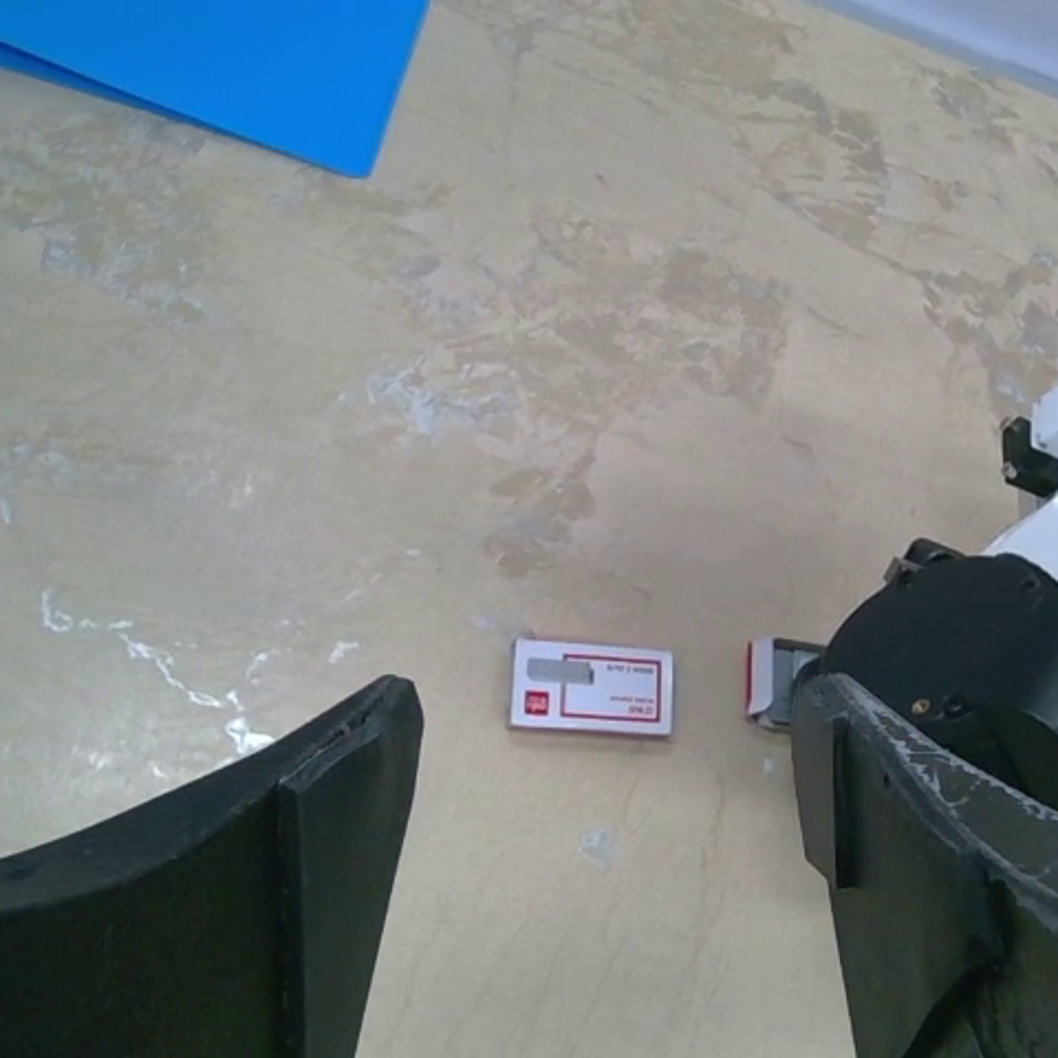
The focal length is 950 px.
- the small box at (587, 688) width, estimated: 3.5 centimeters
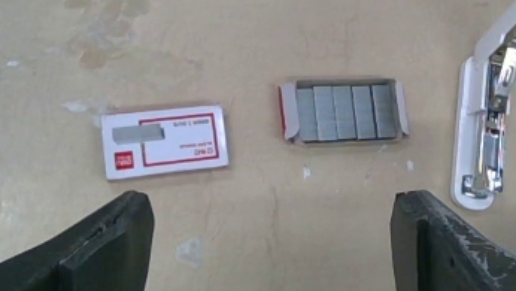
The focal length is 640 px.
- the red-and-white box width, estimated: 3.7 centimeters
